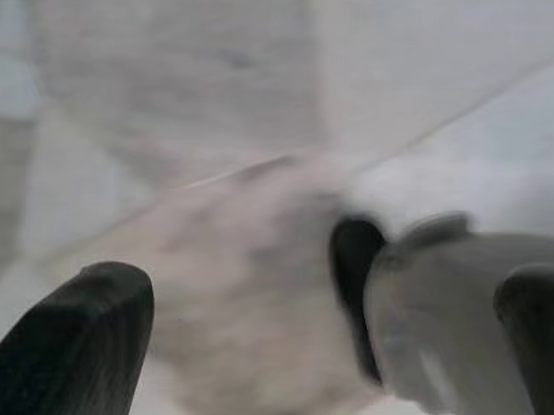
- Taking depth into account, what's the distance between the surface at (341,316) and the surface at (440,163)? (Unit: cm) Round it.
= 20
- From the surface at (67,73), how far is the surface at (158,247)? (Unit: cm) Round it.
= 23
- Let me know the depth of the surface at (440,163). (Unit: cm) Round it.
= 60
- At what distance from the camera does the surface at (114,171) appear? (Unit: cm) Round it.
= 65
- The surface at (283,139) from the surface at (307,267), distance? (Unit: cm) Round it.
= 15
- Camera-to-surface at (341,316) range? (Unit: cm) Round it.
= 62
